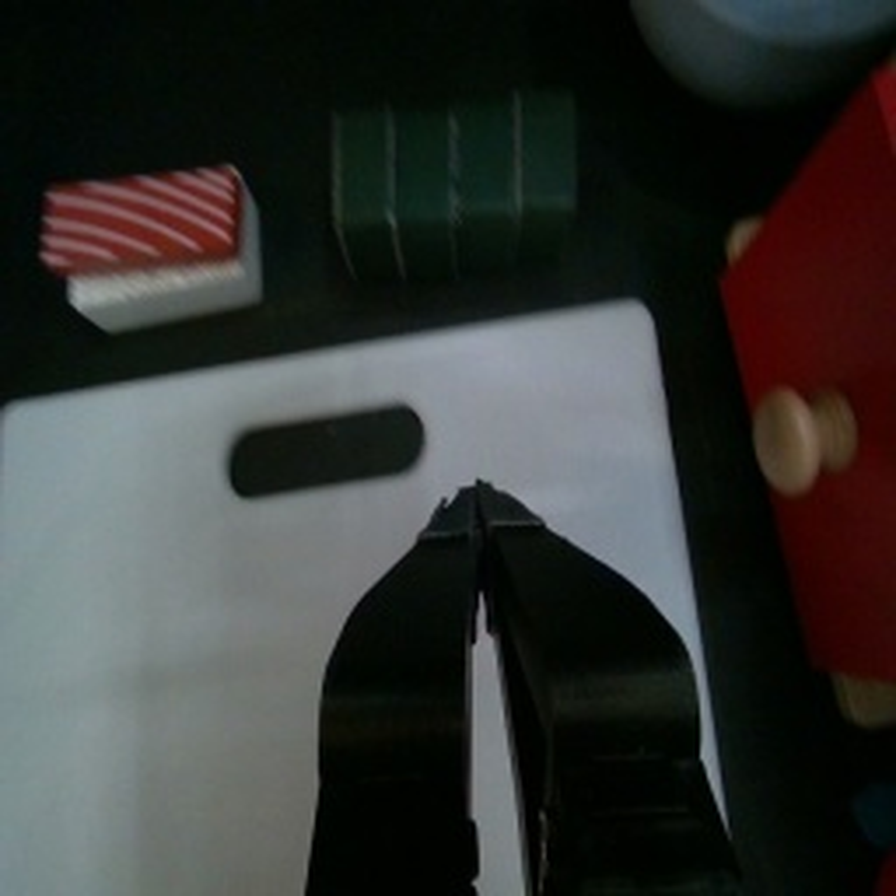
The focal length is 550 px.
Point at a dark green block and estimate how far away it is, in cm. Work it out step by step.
Pixel: (362, 141)
Opposite edges: (333, 195), (392, 193)
Apparent size = sqrt((392 - 333)^2 + (195 - 193)^2) = 59 px
True size: about 2.3 cm
Distance from the camera = focal length * true size / apparent size = 550 * 2.3 / 59 = 21.4 cm
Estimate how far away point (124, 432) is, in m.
0.230
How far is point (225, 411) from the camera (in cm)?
22.9
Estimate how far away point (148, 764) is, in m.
0.202
